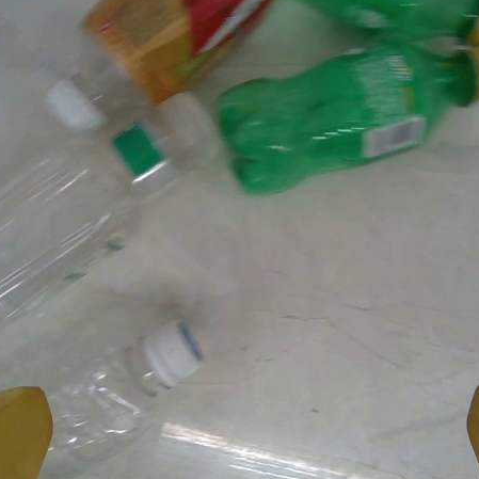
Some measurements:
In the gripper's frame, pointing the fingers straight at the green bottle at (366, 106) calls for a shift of 5.5 cm right and 4.6 cm up.
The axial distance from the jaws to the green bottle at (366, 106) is 15.1 cm.
